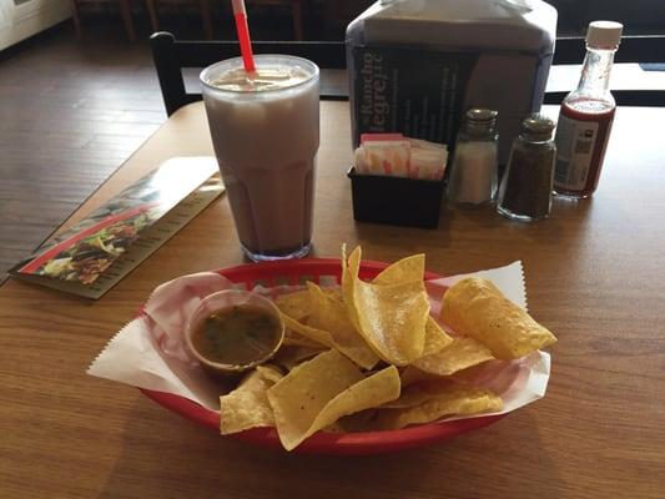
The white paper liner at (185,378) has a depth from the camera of 546 millimetres.
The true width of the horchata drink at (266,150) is 73 millimetres.
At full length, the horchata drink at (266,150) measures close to 147 millimetres.
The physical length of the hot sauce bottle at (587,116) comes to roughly 141 millimetres.
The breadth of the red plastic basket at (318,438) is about 153 millimetres.
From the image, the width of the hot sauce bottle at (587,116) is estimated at 41 millimetres.
